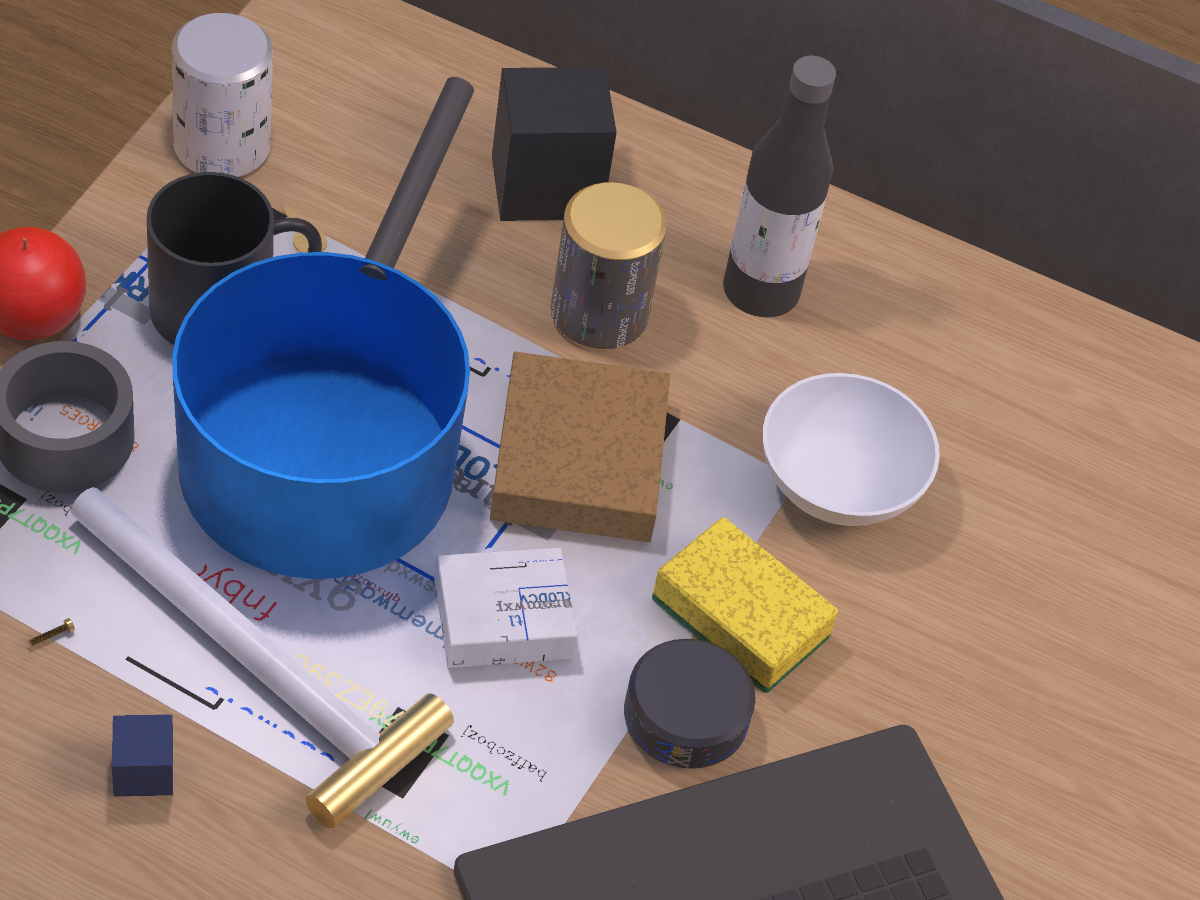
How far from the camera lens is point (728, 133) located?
2.324 m

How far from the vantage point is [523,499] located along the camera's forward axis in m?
1.888

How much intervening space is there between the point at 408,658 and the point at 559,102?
45.7 centimetres

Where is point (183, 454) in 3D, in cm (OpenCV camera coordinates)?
(-28.3, 0.3, 184.6)

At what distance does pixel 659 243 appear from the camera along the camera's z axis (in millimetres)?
1945

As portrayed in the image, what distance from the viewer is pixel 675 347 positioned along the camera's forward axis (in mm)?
2027

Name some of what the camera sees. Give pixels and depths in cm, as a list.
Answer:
- pot [325, 396]: 195.6 cm

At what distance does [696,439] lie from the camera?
1976 mm

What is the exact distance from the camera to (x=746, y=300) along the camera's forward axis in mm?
2045

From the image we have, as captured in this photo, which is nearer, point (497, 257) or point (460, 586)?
point (460, 586)

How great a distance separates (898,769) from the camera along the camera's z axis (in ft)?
5.940

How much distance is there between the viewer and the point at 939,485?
1.976 meters

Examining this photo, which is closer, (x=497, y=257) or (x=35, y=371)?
(x=35, y=371)

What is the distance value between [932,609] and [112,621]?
567mm

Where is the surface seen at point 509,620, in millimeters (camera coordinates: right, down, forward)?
(-61, 115, 1827)

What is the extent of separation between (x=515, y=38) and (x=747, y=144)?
22.4 cm

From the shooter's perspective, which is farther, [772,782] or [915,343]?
[915,343]

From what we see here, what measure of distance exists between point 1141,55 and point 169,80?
147.1 cm
